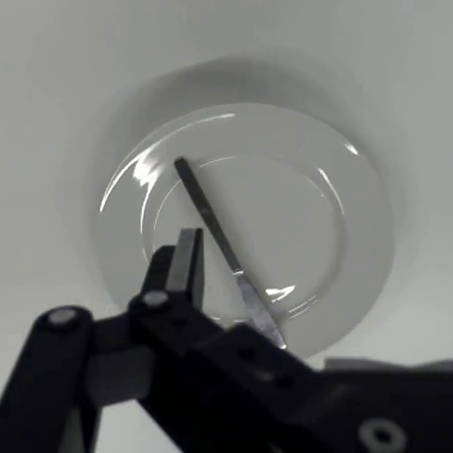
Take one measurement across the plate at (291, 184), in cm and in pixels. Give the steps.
Real span ≈ 24.7 cm
Edges: (110, 181), (391, 259)
Apparent span = √((391 - 110)² + (259 - 181)²) = 292 px
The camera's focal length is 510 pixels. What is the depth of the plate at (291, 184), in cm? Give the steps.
Depth = focal length × real span / apparent span = 510 × 24.7 / 292 = 43.1 cm
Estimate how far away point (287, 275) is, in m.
0.462
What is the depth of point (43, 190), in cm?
44.5
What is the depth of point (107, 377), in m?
0.106
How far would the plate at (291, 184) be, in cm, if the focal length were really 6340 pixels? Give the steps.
Depth = focal length × real span / apparent span = 6340 × 24.7 / 292 = 536.3 cm
